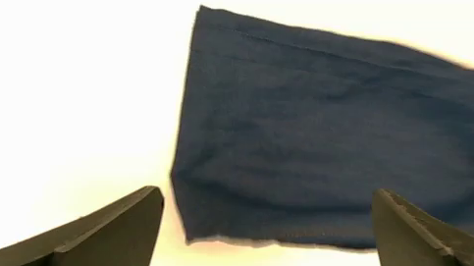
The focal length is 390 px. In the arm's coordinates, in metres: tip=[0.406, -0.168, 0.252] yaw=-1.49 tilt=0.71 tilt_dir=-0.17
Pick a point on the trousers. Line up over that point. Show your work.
Trousers: at (335, 160)
Spot straight below the gripper: (224, 124)
Gap right in the image ≈ 0.111 m
Gap up in the image ≈ -0.039 m
Image right, in the arm's axes = (cos(yaw), sin(yaw)) = (cos(-1.49), sin(-1.49)) = (0.081, -0.997)
Image up, in the arm's axes = (-sin(yaw), cos(yaw)) = (0.997, 0.081)
Move = gap right × image right + gap up × image up = 0.111 × (0.081, -0.997) + (-0.039) × (0.997, 0.081) = (-0.030, -0.114) m
New position = tip + move = (0.406, -0.168) + (-0.030, -0.114) = (0.376, -0.282) m
Distance to move = √((-0.030)² + (-0.114)²) = 0.118 m
Lined up already (within 0.02 m)? 0.118 ≥ 0.02, so no
